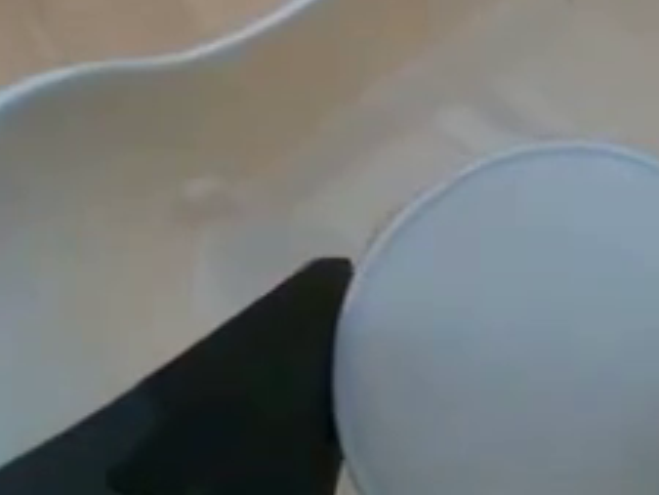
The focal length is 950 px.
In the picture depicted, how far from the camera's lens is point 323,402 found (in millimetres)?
91

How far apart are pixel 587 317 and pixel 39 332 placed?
0.06 m

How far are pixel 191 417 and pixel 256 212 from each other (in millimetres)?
108

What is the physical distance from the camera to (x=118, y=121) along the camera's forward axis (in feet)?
0.40

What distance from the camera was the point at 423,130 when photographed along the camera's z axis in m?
0.18

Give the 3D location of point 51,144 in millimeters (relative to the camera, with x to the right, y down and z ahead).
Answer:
(-30, -12, 111)

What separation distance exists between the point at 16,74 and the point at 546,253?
0.13 meters

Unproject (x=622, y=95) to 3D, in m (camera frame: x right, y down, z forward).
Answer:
(0.055, -0.029, 0.172)

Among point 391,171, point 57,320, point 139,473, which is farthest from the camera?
point 391,171

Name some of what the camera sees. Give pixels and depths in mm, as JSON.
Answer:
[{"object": "white-capped medicine bottle", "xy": [563, 364], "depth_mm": 88}]

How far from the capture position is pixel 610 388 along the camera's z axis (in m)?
0.09

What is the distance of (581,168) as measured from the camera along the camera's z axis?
8.9cm

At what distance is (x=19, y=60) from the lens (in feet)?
0.61

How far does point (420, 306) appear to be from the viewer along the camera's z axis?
91 mm

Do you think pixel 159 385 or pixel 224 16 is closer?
pixel 159 385

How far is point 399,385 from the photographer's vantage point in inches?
3.58

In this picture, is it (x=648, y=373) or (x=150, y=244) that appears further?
(x=150, y=244)
